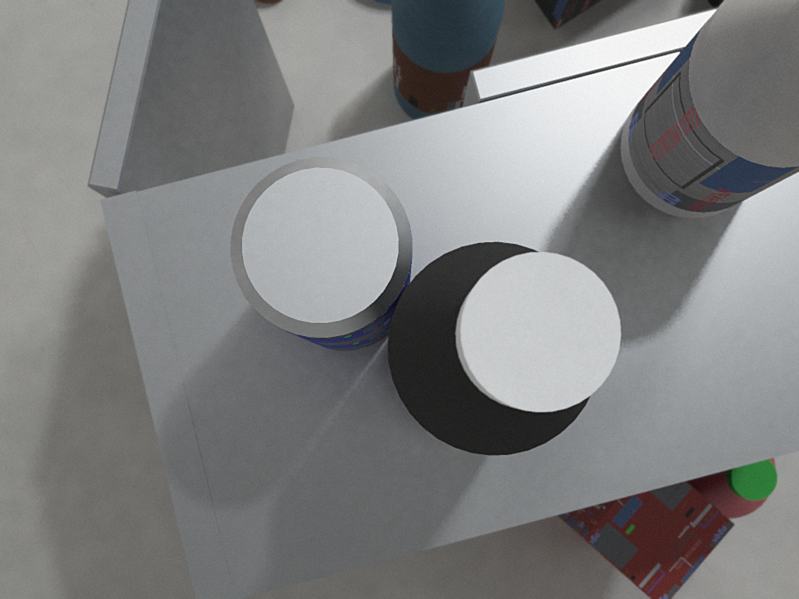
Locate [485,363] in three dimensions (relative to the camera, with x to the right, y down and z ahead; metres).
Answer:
(0.016, 0.012, 0.186)

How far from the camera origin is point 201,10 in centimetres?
49.9

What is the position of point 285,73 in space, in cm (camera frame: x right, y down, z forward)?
(-9.8, -19.3, 85.1)

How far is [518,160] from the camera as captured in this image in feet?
1.390

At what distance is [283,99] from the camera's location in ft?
2.574

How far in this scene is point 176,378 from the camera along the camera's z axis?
0.416 meters

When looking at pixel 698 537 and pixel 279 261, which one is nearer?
pixel 279 261

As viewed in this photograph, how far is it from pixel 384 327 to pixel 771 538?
58.9cm

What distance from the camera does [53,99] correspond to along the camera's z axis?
850mm

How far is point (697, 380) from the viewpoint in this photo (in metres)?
0.416

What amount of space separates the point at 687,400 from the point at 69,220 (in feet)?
1.946

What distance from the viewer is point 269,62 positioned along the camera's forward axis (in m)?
0.699

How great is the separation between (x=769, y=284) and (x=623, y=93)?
101 millimetres

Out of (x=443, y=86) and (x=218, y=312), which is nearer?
(x=218, y=312)

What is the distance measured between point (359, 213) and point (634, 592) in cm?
62.5

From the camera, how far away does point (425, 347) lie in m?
0.252

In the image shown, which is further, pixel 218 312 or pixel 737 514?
pixel 737 514
